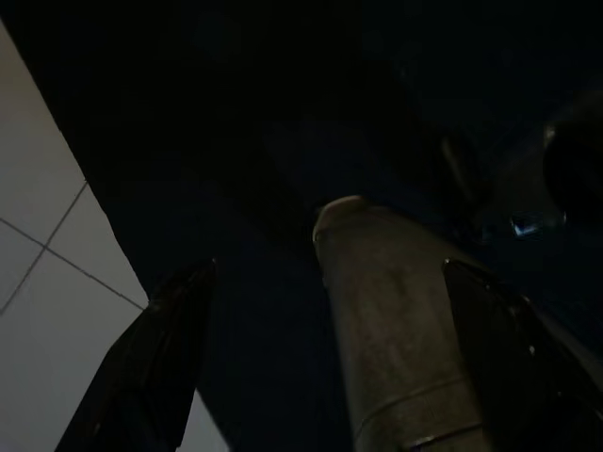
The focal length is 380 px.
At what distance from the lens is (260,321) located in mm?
615

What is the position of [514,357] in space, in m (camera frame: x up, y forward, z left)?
(-0.027, 0.076, -0.043)

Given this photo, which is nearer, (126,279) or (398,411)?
(398,411)

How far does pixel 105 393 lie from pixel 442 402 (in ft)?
0.25

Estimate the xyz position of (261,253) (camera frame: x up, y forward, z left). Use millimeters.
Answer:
(-45, 606, 66)

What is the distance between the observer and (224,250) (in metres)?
0.60

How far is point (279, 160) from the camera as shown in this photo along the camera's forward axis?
593mm

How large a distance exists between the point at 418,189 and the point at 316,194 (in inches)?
6.63

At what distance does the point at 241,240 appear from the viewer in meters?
0.60

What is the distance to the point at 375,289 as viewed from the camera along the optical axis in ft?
0.43

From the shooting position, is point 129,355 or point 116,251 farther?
point 116,251

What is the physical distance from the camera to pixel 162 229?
604 mm

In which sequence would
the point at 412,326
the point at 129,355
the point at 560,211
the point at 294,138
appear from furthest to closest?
the point at 294,138 > the point at 560,211 > the point at 412,326 > the point at 129,355

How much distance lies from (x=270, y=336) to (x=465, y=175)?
1.327 feet

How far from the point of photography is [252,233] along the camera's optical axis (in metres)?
0.60

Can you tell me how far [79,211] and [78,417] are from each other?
638 mm

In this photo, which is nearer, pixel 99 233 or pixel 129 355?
pixel 129 355

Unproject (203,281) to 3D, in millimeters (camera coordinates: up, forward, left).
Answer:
(-14, 98, 26)

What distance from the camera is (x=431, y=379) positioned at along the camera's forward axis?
0.10m

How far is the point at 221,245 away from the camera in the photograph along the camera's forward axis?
604 mm

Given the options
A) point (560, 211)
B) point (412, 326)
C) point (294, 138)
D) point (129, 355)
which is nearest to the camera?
point (129, 355)

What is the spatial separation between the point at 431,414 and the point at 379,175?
1.752 ft
